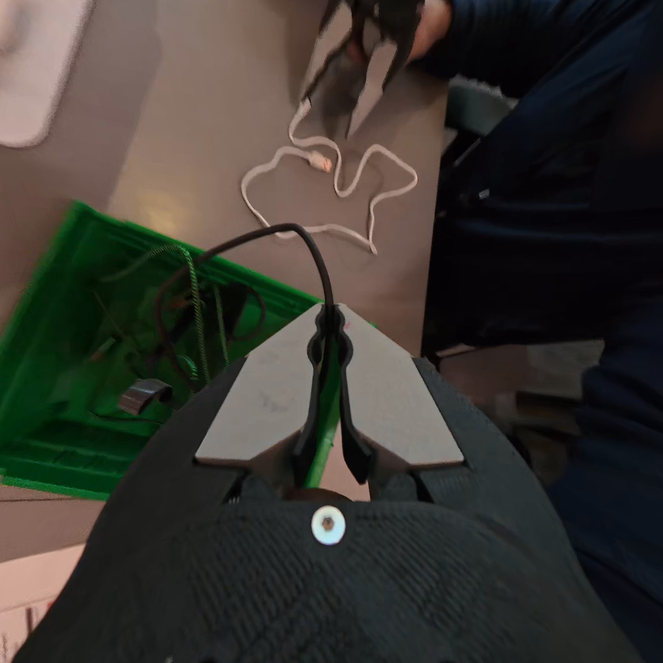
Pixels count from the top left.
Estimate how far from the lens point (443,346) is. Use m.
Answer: Roughly 0.676 meters.
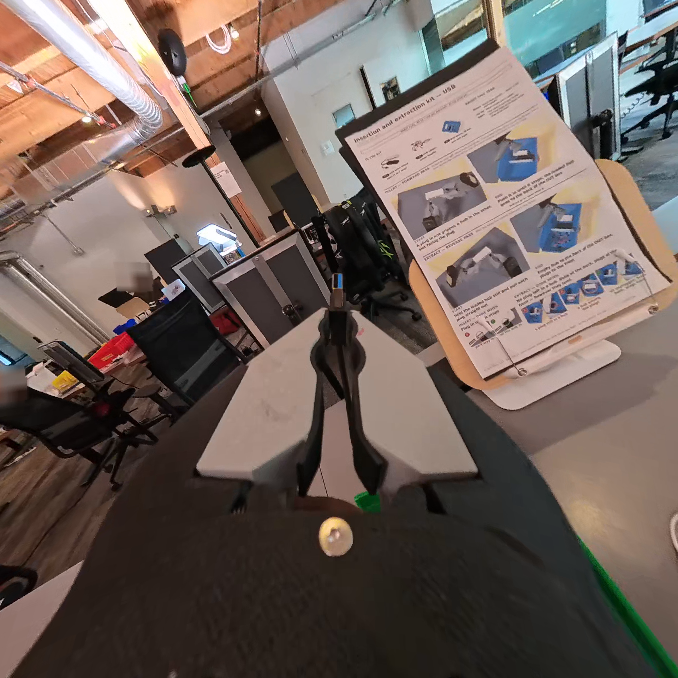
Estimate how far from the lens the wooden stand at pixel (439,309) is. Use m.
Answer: Roughly 0.425 meters.
